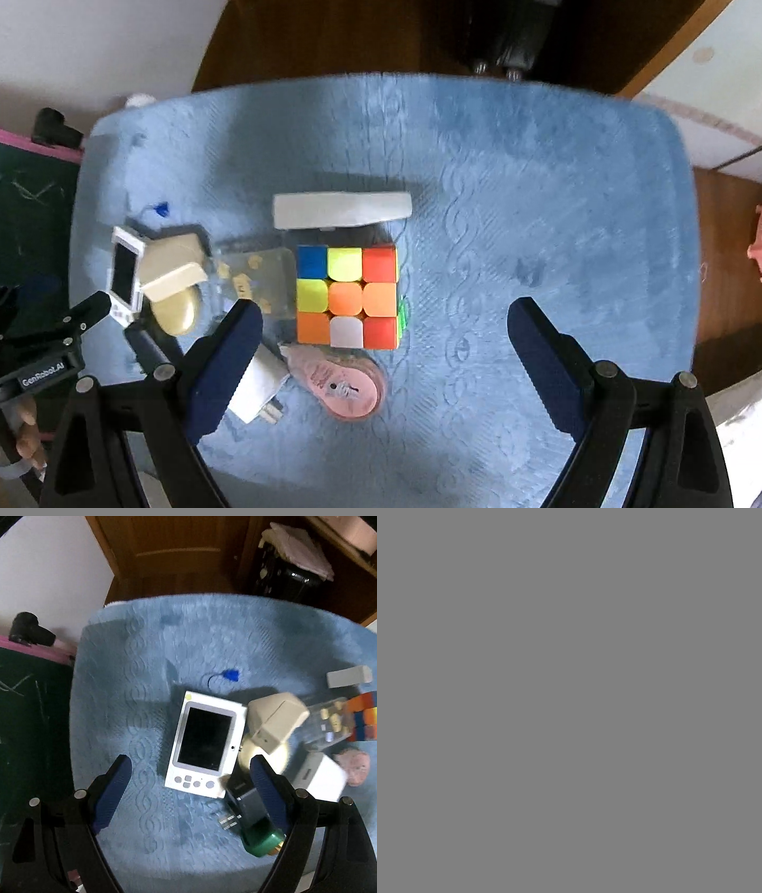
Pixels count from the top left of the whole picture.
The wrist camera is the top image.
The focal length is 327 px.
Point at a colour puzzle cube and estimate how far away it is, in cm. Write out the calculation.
Pixel: (348, 295)
Edge pixels: (351, 247), (351, 347)
Apparent size = 347 - 247 = 100 px
Actual size ≈ 5.2 cm
Depth = focal length · actual size / apparent size = 327 · 5.2 / 100 = 17.0 cm
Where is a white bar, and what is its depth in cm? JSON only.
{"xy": [340, 208], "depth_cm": 17.9}
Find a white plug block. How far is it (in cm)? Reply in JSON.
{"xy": [259, 388], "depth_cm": 18.0}
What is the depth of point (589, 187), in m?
0.204
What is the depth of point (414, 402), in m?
0.194
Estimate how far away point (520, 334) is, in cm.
9.7
